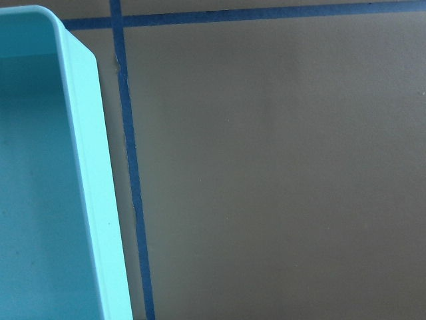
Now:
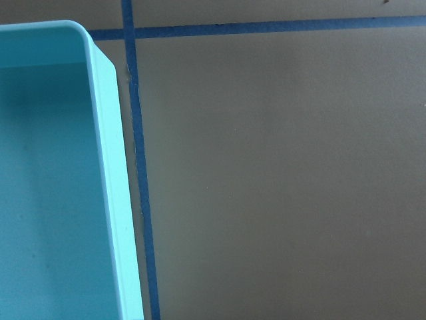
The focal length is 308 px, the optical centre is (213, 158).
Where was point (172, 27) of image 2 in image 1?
[162, 15]
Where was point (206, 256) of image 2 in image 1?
[200, 250]
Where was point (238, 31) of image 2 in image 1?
[230, 18]
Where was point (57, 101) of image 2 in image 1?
[44, 92]
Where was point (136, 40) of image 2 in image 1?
[125, 28]
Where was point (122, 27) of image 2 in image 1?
[109, 15]
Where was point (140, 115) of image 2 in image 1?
[129, 107]
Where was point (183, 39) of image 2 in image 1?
[173, 27]
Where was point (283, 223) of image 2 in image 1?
[278, 216]
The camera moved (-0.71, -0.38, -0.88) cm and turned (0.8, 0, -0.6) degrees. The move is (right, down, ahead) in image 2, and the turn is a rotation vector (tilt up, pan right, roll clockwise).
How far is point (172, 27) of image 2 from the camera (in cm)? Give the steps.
Match in image 1: (162, 15)
Lens distortion: small
With the camera's turn undone = (162, 15) rotated by (-0.8, 0, 0.6) degrees = (164, 20)
Disparity in x = 164 - 172 = -8 px, too small to triangulate
Depth ≈ 30.5 cm
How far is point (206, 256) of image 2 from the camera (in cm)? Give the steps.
Match in image 1: (200, 250)
Lens distortion: small
With the camera's turn undone = (200, 250) rotated by (-0.8, 0, 0.6) degrees = (199, 255)
Disparity in x = 199 - 206 = -7 px, too small to triangulate
Depth ≈ 34.4 cm
